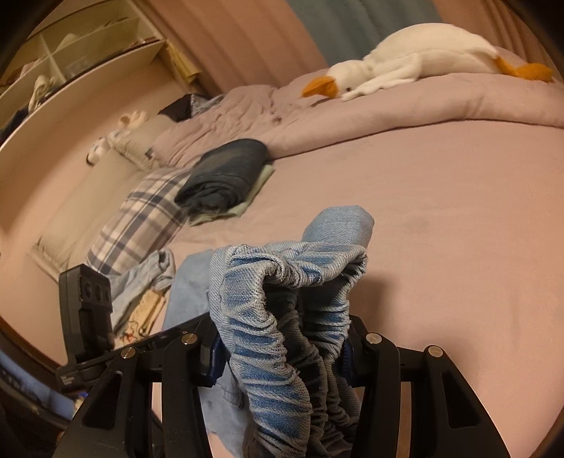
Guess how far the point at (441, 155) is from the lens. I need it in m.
0.280 m
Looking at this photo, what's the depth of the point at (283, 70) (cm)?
106.2 cm
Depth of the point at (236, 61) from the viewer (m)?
1.070 m
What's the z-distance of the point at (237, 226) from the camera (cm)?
47.3 cm
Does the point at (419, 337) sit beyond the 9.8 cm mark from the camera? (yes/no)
yes
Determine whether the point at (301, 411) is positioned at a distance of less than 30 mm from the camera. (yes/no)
no
